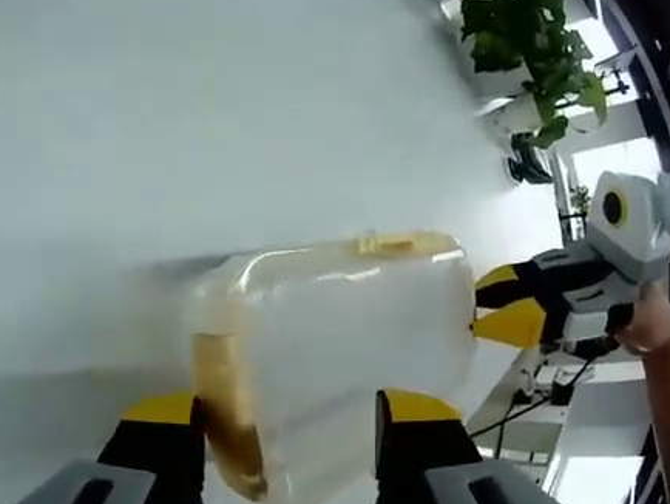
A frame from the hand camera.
How much distance lies between pixel (471, 141) and pixel (170, 28), point to point, in centimetres?
43.0 cm.
How much distance lies between pixel (98, 439) and pixel (96, 6), point to point, in centimetres?
24.4 cm.
How much distance lies between pixel (329, 215) and pixel (45, 223), point to point, in centimetres?
17.5 cm.
Going by depth from the camera, is pixel (329, 215) the nearer one relative to pixel (45, 223)? Reply YES or NO.
NO.
How much distance separates the camera from pixel (170, 28), in centimetres?
15.1 cm.
